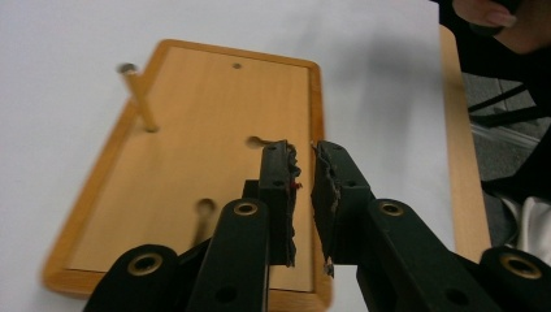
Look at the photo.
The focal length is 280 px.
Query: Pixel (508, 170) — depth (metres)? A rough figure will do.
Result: 1.10 metres.
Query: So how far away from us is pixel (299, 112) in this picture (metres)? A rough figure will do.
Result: 0.18 metres.
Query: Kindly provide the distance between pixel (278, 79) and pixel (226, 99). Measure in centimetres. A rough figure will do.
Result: 4 centimetres.
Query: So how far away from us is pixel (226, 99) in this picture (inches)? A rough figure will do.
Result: 7 inches.
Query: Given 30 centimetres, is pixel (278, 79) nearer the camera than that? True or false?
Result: True.
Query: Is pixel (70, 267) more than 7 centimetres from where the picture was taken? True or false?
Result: True.
